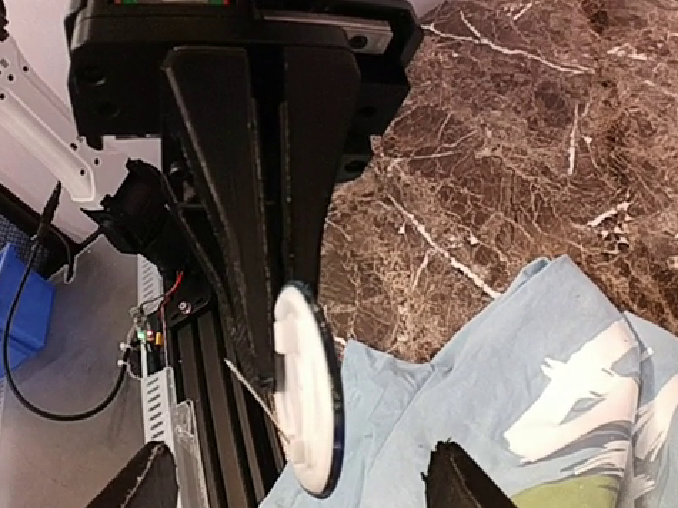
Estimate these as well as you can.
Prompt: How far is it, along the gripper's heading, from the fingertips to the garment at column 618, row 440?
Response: 59 mm.

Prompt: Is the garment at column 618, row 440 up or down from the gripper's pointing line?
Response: Down.

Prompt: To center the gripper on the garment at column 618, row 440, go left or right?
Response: Right.

